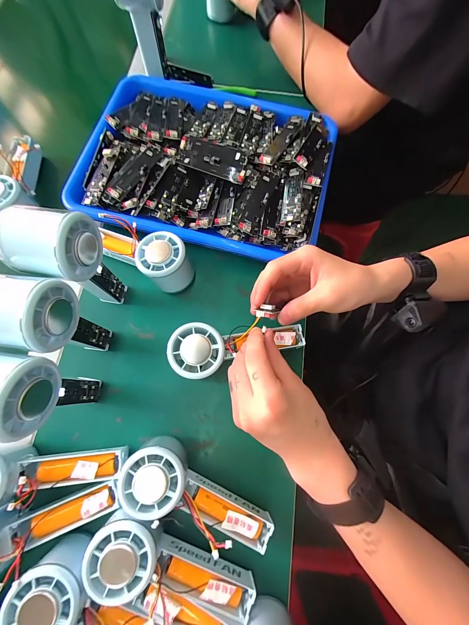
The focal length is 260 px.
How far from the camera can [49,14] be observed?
2.210ft

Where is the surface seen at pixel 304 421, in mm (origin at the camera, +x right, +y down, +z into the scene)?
(60, 94, 218)

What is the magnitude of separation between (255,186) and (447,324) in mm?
309

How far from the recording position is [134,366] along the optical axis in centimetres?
31.5

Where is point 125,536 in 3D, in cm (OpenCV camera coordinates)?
(-9.2, 19.0, 21.7)

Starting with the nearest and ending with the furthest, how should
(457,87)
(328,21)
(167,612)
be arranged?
1. (167,612)
2. (457,87)
3. (328,21)

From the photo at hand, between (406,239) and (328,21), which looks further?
(406,239)

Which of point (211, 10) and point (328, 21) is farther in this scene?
point (328, 21)

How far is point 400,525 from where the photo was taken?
0.241 m

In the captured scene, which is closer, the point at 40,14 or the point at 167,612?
the point at 167,612

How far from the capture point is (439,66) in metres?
0.312

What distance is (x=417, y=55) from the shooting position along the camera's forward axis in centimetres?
30.6

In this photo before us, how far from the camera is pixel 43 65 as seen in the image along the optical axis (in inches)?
31.94

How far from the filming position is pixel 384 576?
221 mm

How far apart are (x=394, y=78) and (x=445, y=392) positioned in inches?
15.78

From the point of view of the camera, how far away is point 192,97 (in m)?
0.399

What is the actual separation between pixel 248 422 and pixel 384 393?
232 millimetres

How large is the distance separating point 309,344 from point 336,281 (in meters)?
0.165

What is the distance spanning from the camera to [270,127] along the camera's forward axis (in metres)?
0.370

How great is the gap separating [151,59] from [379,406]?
2.037 ft

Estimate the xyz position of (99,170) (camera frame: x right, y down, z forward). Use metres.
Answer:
(-0.181, -0.191, 0.343)

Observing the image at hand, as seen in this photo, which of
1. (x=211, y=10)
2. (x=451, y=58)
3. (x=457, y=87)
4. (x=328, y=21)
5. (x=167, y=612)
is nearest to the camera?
(x=167, y=612)

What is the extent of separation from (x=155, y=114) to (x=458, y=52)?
387 mm
